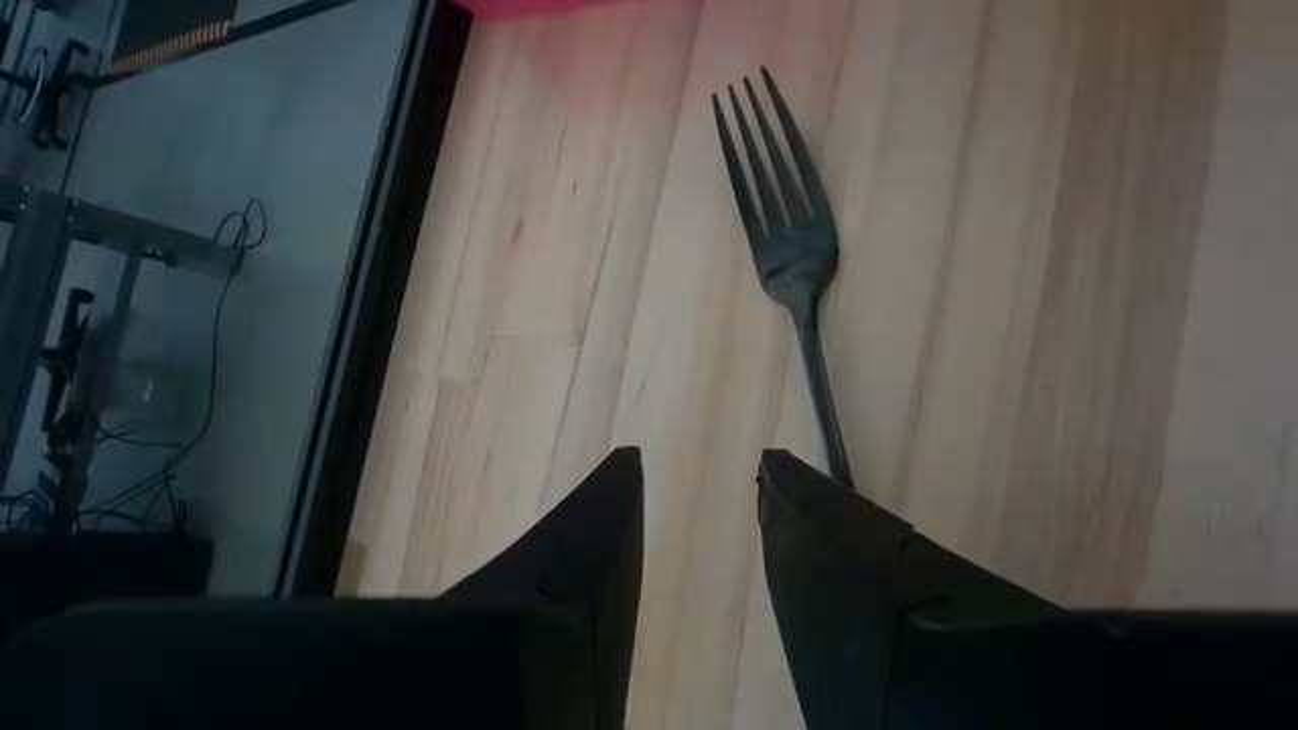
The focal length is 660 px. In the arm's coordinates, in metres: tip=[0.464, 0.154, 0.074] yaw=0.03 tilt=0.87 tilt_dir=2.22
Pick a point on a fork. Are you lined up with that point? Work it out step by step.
Fork: at (791, 230)
Where the gripper would land, going straight down: (860, 521)
Error right in the image ~ -0.009 m
Error up in the image ~ 0.083 m
Image right, in the arm's axes = (cos(yaw), sin(yaw)) = (cos(0.03), sin(0.03)) = (1.000, 0.030)
Image up, in the arm's axes = (-sin(yaw), cos(yaw)) = (-0.030, 1.000)
Move = error right * image right + error up * image up = -0.009 * (1.000, 0.030) + 0.083 * (-0.030, 1.000) = (-0.011, 0.083) m
Target = tip + move = (0.464, 0.154) + (-0.011, 0.083) = (0.453, 0.237) m
Length of the move = sqrt((-0.011)**2 + 0.083**2) = 0.084 m
Lined up (within 0.02 m)? 0.084 >= 0.02, so no
